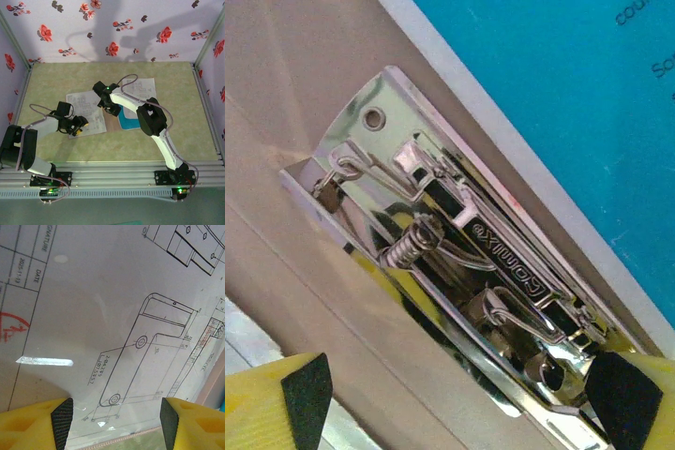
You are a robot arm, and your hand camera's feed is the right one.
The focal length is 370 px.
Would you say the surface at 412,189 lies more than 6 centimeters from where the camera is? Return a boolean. true
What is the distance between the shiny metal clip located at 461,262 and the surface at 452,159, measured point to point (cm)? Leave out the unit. 2.4
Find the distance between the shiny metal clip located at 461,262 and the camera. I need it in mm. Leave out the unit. 87
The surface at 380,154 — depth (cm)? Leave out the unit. 8.4
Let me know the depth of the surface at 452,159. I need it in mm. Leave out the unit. 82
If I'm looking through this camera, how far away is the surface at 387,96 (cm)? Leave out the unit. 8.1
